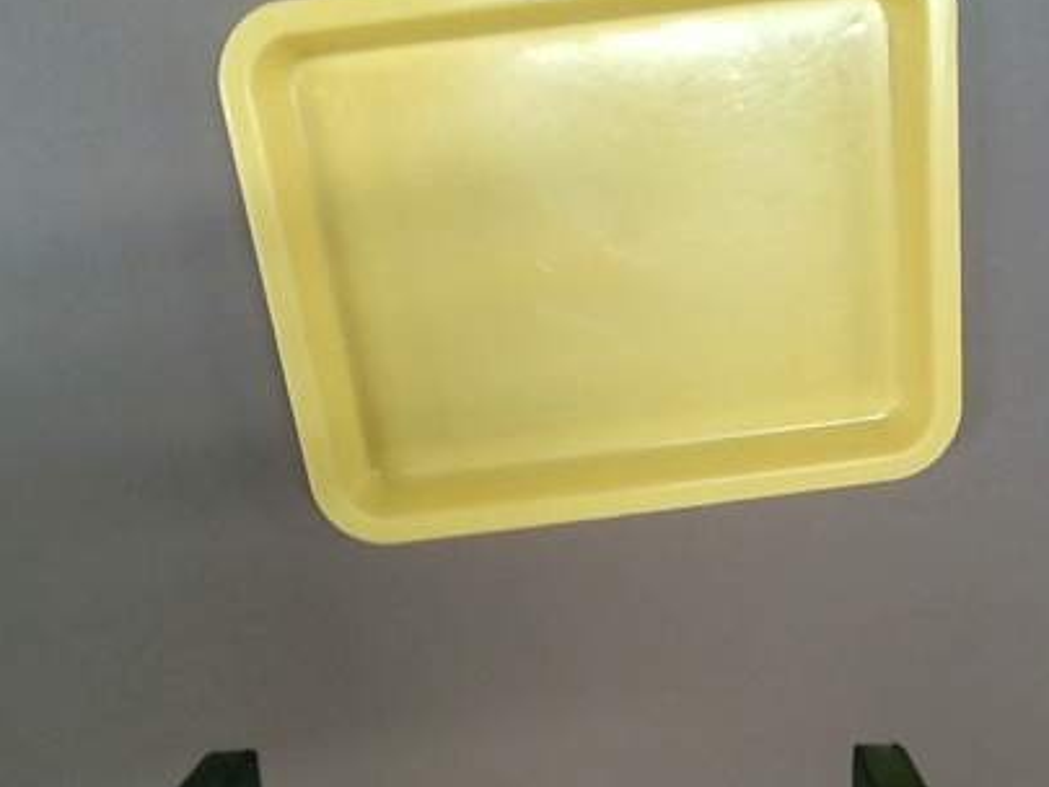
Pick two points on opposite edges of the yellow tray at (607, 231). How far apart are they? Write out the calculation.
Actual span ≈ 33.5 cm
Opposite edges: (263, 281), (960, 196)
Span in the image = sqrt((960 - 263)^2 + (281 - 196)^2) = 702 px
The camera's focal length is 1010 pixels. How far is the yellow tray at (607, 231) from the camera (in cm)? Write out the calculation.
Depth = focal length * actual span / span in the image = 1010 * 33.5 / 702 = 48.2 cm
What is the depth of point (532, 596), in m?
0.560
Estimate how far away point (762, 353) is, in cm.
52.2
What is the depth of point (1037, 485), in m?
0.549
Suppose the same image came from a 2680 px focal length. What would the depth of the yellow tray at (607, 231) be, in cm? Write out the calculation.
Depth = focal length * actual span / span in the image = 2680 * 33.5 / 702 = 127.9 cm
